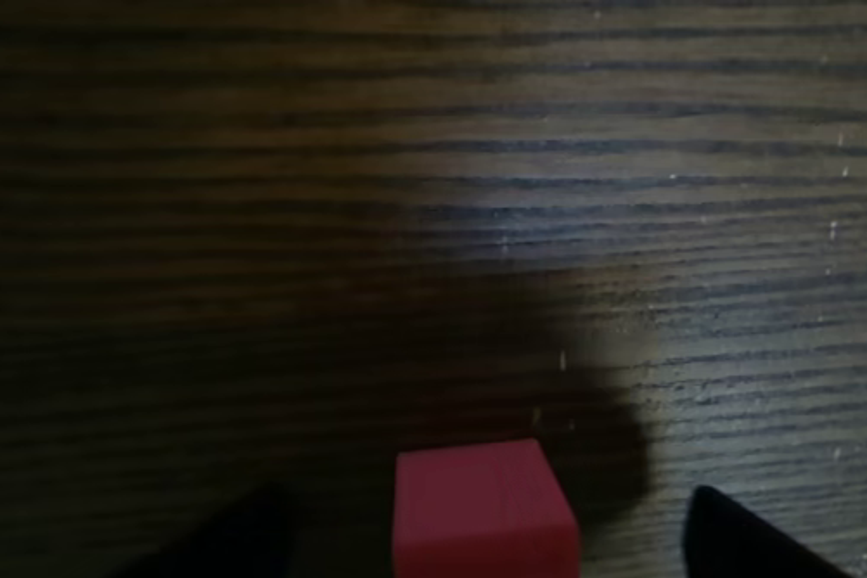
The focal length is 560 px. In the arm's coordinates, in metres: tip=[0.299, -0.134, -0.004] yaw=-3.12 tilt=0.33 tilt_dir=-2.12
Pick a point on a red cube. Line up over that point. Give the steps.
Red cube: pixel (485, 537)
Spot straight below the gripper: (480, 520)
Gap right in the picture ~ -0.002 m
Gap up in the picture ~ 0.010 m (measured parallel to the ground, though from here the point appears below the landing spot)
Picture right, in the arm's axes = (cos(yaw), sin(yaw)) = (cos(-3.12), sin(-3.12)) = (-1.000, -0.022)
Picture up, in the arm's axes = (-sin(yaw), cos(yaw)) = (0.022, -1.000)
Move = gap right * picture right + gap up * picture up = -0.002 * (-1.000, -0.022) + 0.010 * (0.022, -1.000) = (0.002, -0.010) m
Goal = tip + move = (0.299, -0.134) + (0.002, -0.010) = (0.301, -0.144) m
Distance to move = sqrt(0.002**2 + (-0.010)**2) = 0.010 m
Lined up before moving (within 0.02 m)? 0.010 < 0.02, so yes
